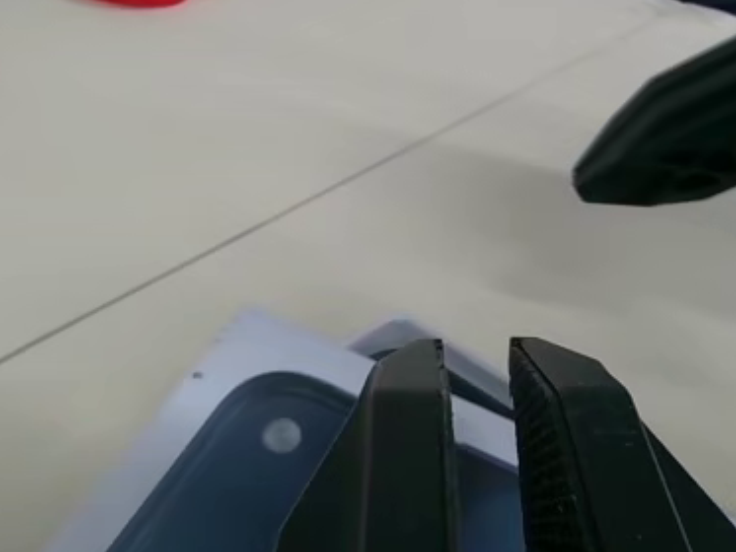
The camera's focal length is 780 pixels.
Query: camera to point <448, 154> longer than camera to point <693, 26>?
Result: No.
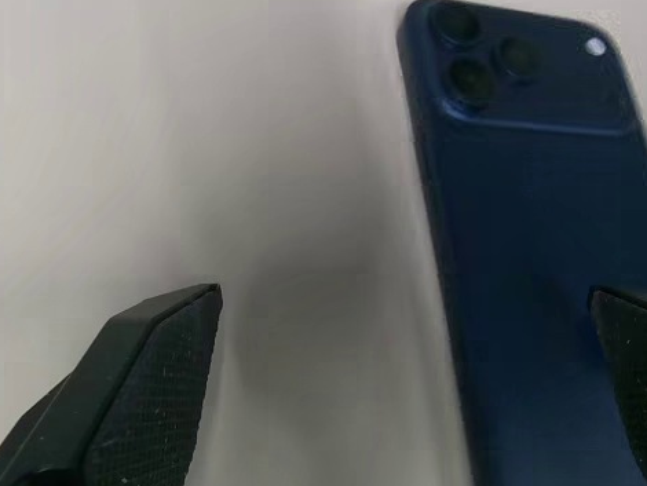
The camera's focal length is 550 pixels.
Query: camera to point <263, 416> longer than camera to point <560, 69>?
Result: No.
